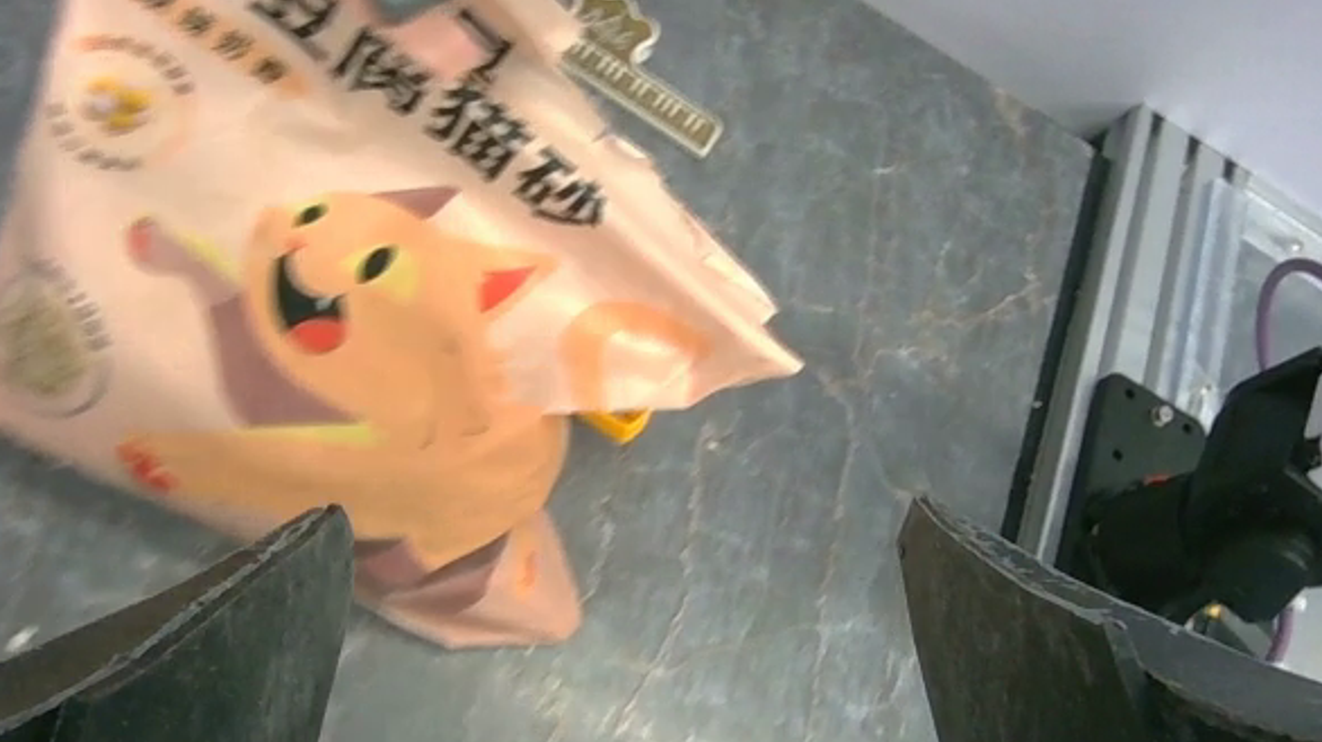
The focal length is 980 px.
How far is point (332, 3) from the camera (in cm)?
27.8
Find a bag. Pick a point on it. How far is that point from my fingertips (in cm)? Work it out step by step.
Where the fingertips would meet: at (629, 530), depth ≈ 14.9 cm
Bag: at (348, 265), depth ≈ 30.0 cm
Forward = object depth - fingertip depth = 30.0 - 14.9 = 15.1 cm
Right of the fingertips ≈ -8.8 cm
Down from the fingertips ≈ -6.3 cm
Straight-line distance = √(forward² + right² + down²) = √(15.1² + (-8.8)² + (-6.3)²) = 18.6 cm
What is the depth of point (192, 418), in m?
0.29
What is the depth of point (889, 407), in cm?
48.6
